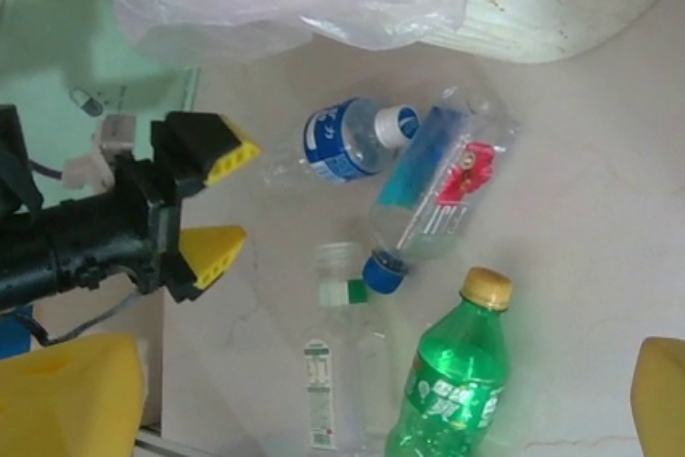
If I pad the canvas so the bottle near [459, 370] ends up centred, which side needs no padding, left or right?
Answer: left
Pushing it toward the image centre, which direction does the bottle near [459, 370] go: right or left?
Answer: left
